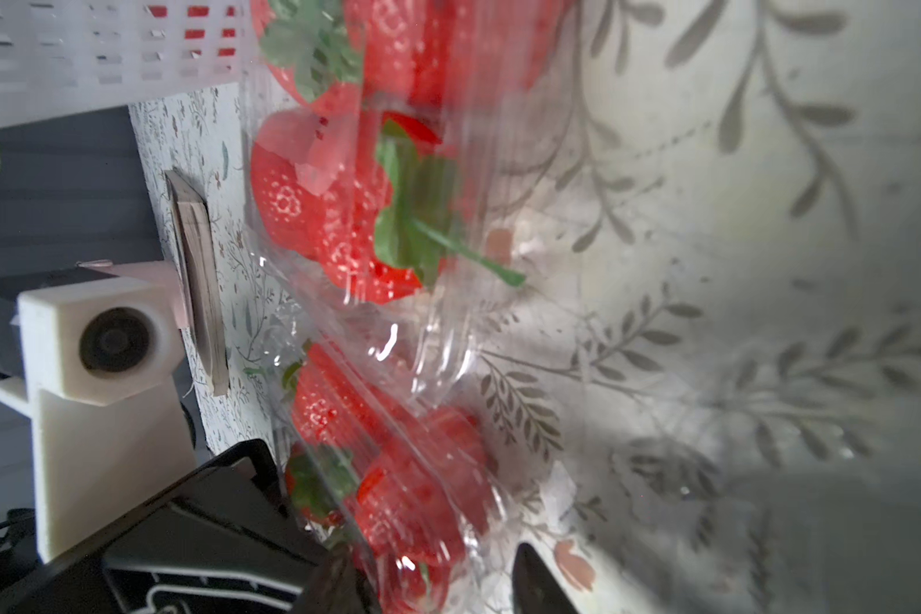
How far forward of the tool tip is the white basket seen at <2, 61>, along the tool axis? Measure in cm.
Close to 8.9 cm.

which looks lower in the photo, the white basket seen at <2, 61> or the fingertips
The fingertips are lower in the photo.

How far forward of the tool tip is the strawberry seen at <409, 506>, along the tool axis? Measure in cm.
Close to 1.1 cm.

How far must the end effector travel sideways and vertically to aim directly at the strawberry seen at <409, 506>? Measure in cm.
Jog 0.8 cm left and 0.6 cm up.

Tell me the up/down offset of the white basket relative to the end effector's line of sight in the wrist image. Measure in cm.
You need 10.8 cm up.

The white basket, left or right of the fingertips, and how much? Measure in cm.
14.4 cm left to line up with the white basket.

